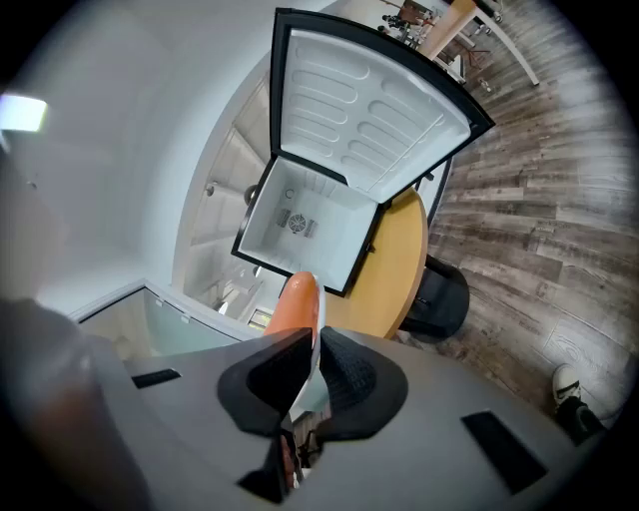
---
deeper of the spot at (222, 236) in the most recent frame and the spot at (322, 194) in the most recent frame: the spot at (222, 236) in the most recent frame
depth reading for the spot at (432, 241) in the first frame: 110 centimeters
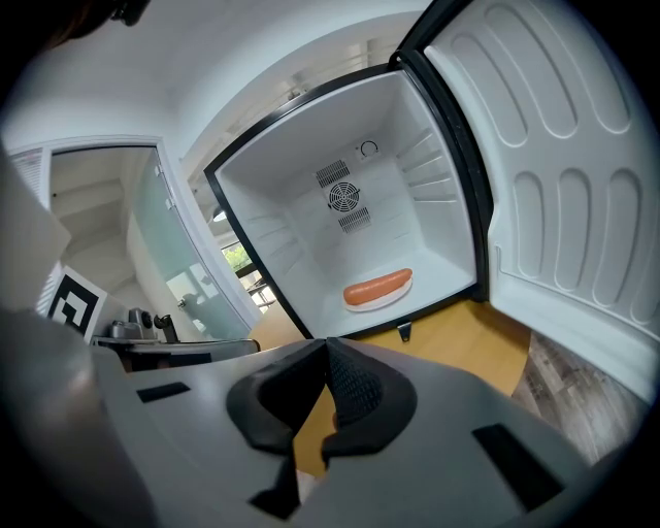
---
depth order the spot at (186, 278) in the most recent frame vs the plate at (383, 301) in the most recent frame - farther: the spot at (186, 278) in the most recent frame
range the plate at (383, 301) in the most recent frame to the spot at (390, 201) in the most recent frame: 28 centimeters
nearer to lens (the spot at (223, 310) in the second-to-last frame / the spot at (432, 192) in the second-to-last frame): the spot at (432, 192) in the second-to-last frame
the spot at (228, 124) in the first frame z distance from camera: 110 centimeters
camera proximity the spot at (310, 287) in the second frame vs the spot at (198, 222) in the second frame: the spot at (310, 287) in the second frame
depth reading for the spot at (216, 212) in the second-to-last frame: 306 centimeters
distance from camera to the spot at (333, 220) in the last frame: 44 centimeters
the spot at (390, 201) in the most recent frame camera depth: 41 centimeters
